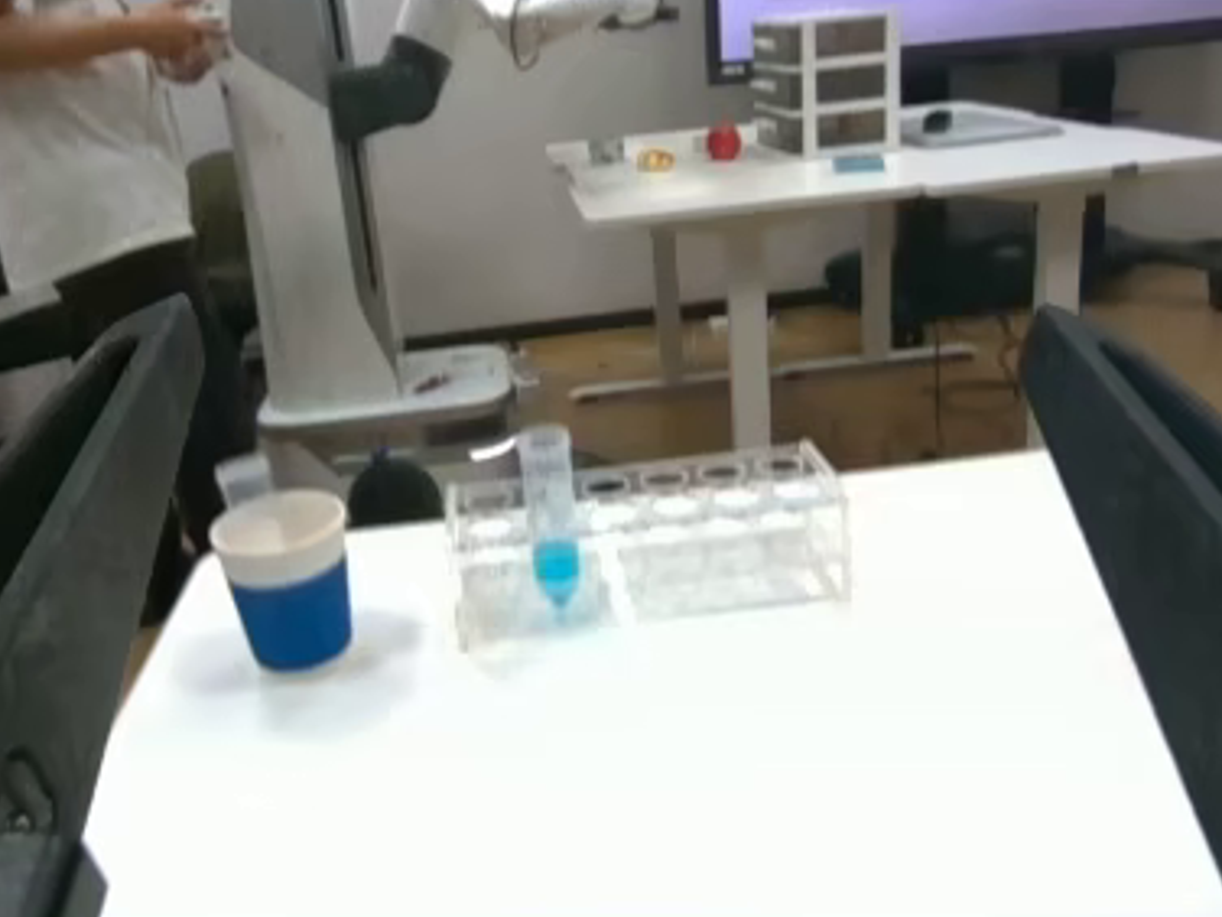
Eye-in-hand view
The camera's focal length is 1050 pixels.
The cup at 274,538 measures 65mm across.
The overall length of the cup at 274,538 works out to 103mm.
